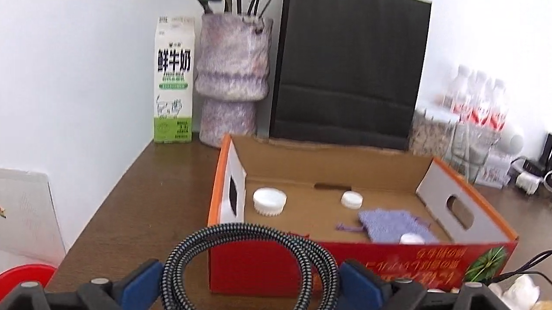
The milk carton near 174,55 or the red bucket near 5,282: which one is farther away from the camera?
The red bucket.
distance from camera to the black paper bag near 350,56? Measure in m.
0.495m.
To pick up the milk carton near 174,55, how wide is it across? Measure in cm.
6.7cm.
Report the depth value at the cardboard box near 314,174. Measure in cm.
45.9cm.
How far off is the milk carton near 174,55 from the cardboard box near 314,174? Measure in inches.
12.1in.
